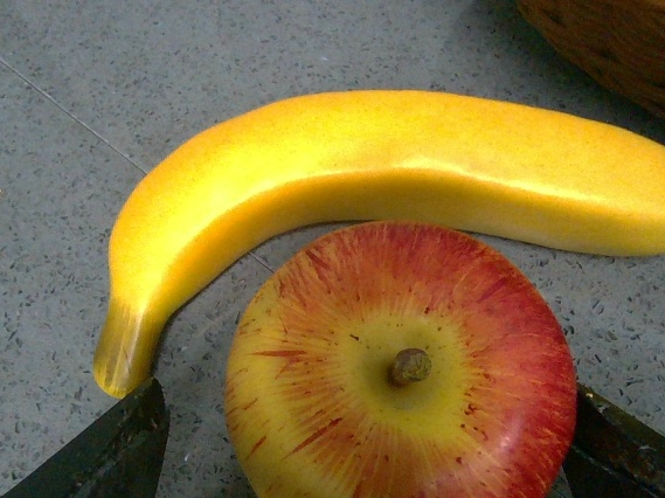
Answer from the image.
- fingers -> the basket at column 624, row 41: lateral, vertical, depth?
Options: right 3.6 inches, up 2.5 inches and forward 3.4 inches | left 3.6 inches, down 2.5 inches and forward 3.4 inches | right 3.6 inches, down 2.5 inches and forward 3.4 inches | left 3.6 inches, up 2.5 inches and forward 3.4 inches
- right 3.6 inches, up 2.5 inches and forward 3.4 inches
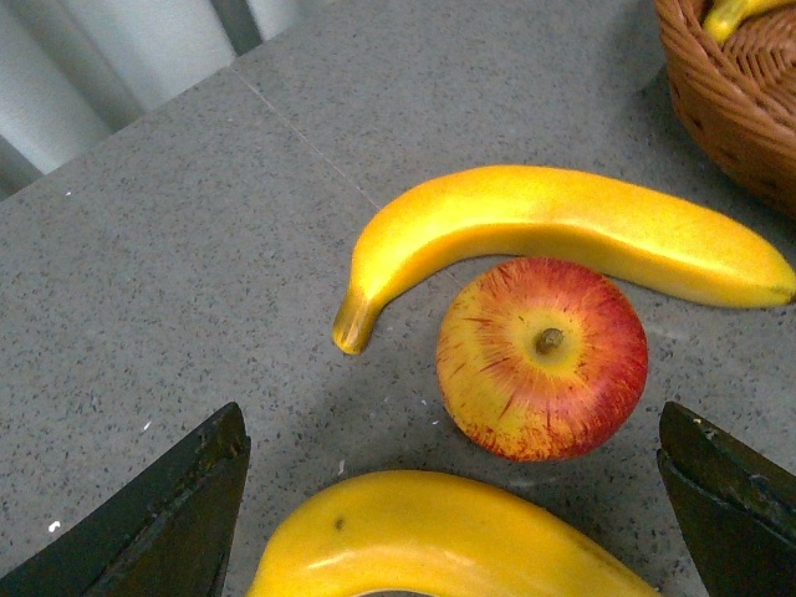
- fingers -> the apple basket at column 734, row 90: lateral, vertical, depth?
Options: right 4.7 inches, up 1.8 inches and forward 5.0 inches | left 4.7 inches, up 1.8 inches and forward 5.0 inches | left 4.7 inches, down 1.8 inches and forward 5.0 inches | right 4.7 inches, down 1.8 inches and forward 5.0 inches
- right 4.7 inches, up 1.8 inches and forward 5.0 inches
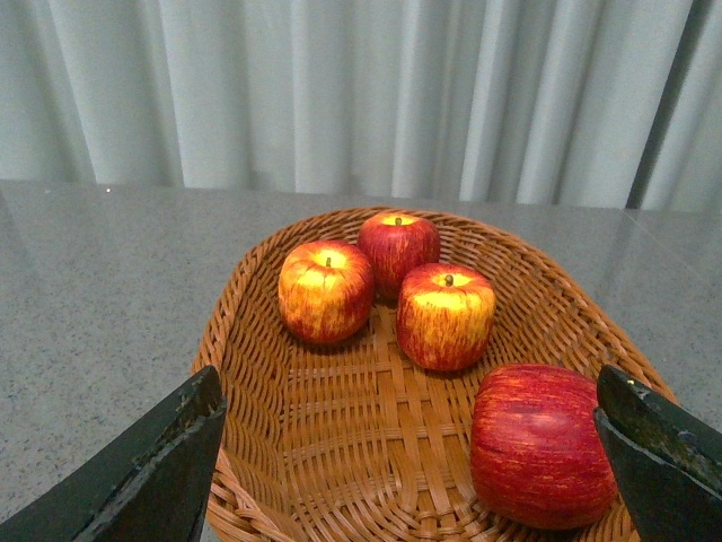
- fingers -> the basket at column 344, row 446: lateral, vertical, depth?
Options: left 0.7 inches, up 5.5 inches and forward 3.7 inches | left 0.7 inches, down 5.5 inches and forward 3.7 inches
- left 0.7 inches, down 5.5 inches and forward 3.7 inches
